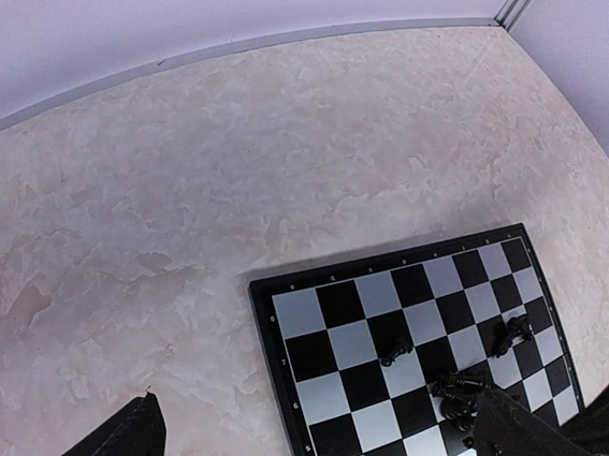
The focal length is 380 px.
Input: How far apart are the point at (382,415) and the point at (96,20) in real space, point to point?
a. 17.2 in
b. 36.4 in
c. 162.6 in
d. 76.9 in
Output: a
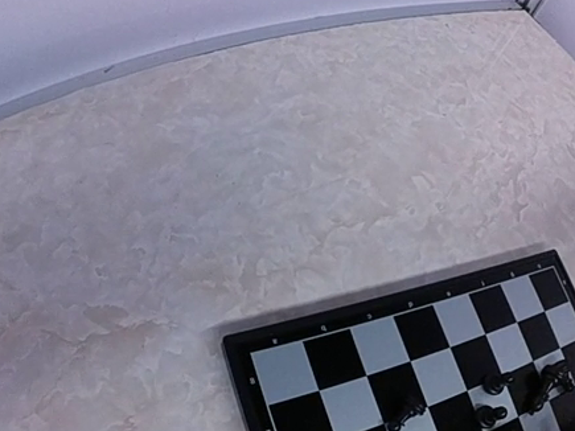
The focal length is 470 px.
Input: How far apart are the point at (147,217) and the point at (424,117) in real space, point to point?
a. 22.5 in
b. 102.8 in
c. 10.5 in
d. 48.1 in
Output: c
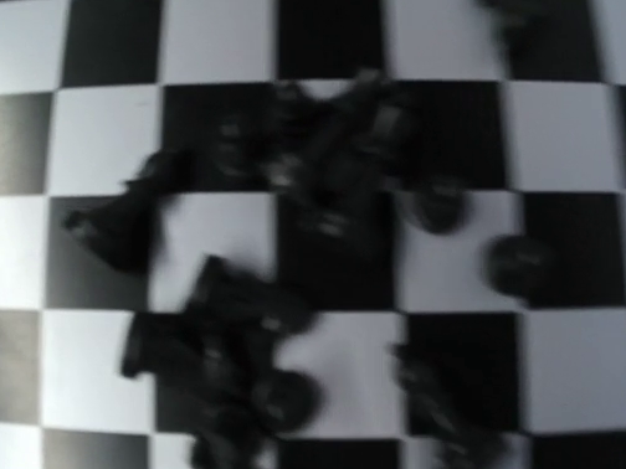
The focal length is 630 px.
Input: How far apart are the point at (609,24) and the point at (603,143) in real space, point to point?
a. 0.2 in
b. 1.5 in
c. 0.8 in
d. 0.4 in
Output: b
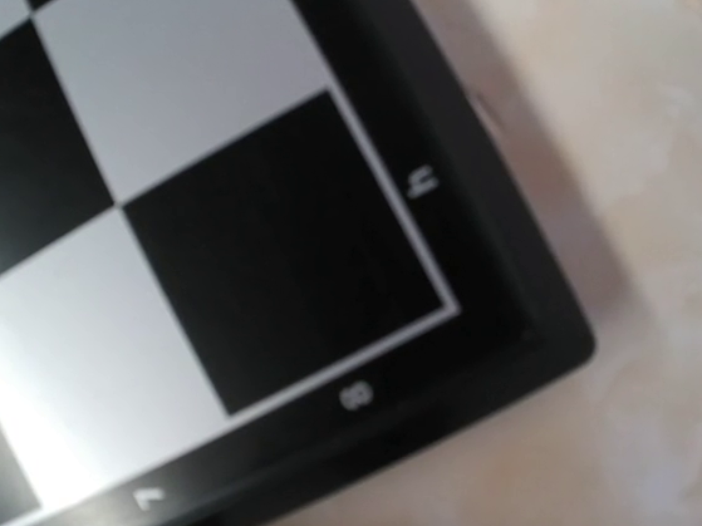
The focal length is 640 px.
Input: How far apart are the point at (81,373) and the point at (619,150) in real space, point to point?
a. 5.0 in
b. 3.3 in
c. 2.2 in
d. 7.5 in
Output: b
